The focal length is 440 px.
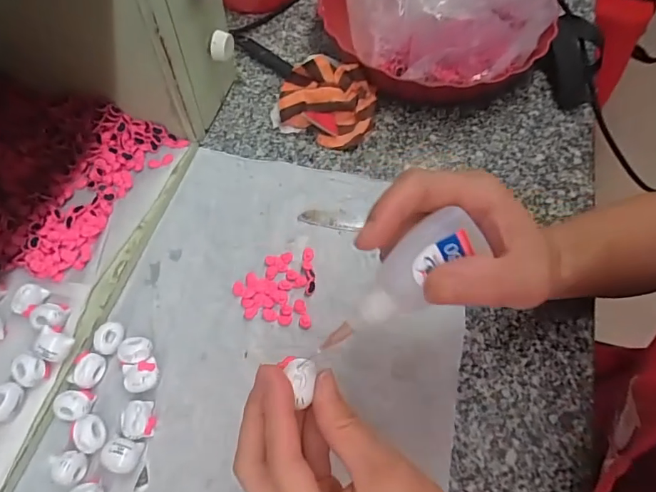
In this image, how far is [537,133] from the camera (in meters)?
0.47

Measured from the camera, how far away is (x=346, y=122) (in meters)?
0.46

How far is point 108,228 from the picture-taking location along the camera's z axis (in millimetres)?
362

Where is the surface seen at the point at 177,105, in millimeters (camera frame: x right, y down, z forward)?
(-136, -126, 383)

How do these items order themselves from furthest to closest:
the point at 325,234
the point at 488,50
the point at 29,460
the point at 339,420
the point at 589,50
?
the point at 589,50, the point at 488,50, the point at 325,234, the point at 29,460, the point at 339,420

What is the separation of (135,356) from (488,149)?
379 millimetres

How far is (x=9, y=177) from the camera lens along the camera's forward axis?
37.4 centimetres

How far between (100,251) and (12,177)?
119 millimetres

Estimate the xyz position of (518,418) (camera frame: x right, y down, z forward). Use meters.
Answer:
(0.139, 0.127, 0.335)

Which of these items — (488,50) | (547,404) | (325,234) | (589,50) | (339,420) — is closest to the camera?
(339,420)

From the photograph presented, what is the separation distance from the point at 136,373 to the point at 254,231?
6.10 inches

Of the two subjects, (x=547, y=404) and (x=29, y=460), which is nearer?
(x=29, y=460)

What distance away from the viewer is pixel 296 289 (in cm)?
37.0

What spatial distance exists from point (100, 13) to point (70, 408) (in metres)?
0.32

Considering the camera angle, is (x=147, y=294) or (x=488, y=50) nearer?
(x=147, y=294)

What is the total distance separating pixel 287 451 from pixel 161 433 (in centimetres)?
16.7

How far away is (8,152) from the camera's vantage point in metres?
0.38

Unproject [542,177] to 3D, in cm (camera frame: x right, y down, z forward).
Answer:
(20.5, -6.7, 44.2)

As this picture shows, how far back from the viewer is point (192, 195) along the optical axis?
411 millimetres

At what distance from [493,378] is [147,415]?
0.853 ft

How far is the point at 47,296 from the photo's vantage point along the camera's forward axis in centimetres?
33.0

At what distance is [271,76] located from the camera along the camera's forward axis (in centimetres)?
49.3

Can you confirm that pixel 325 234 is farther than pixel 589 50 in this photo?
No
